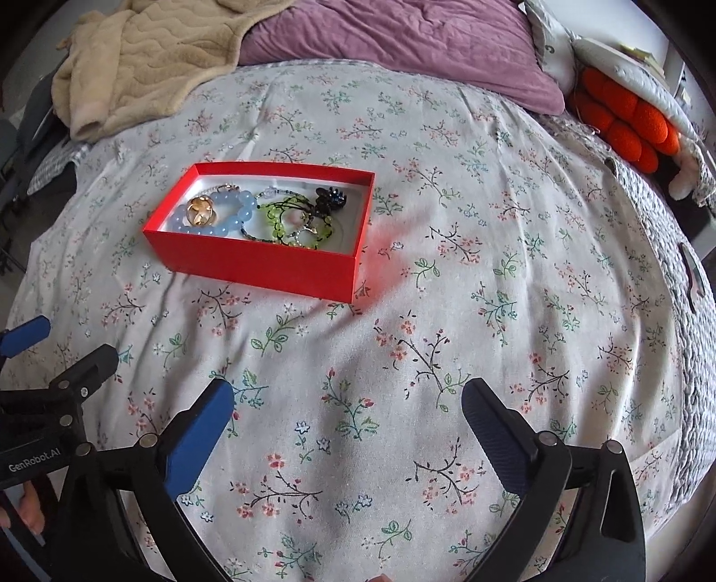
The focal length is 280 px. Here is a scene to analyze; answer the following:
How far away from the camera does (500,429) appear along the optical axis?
2.61 inches

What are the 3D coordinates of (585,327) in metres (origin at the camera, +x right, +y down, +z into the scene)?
(0.230, 0.023, 0.195)

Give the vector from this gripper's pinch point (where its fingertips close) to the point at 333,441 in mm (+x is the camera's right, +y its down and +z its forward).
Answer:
(-12, 54, 34)

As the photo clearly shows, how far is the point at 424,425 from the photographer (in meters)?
0.17

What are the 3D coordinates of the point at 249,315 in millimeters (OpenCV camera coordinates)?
(-78, 9, 201)

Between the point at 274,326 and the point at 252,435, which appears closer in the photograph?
the point at 252,435

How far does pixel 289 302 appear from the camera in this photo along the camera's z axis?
207 millimetres

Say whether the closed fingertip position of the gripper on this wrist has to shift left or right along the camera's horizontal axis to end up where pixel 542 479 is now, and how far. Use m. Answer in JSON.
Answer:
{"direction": "right", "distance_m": 0.042}

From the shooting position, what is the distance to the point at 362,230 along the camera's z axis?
17.2cm

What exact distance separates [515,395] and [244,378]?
0.20 m

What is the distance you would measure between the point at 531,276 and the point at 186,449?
0.937 feet

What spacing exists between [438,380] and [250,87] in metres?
0.51

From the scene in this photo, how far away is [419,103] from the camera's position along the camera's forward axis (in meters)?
0.33

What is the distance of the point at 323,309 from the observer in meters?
0.21

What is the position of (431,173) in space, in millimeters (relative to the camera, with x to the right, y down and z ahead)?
(93, -148, 280)

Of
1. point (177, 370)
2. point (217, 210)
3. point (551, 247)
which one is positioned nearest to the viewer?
point (177, 370)

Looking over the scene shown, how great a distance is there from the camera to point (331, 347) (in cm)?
19.4

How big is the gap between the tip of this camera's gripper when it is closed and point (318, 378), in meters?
0.06

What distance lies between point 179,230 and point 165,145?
298mm

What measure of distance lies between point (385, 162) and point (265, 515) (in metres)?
0.35

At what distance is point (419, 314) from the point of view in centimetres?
20.0

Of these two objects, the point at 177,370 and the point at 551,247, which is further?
the point at 551,247

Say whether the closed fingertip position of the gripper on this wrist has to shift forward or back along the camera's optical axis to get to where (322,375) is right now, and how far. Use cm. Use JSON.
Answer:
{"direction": "forward", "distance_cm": 5.9}

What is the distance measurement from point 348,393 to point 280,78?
0.49m

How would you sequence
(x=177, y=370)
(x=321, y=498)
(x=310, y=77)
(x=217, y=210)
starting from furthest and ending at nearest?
(x=310, y=77)
(x=217, y=210)
(x=177, y=370)
(x=321, y=498)

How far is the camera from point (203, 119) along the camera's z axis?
1.080ft
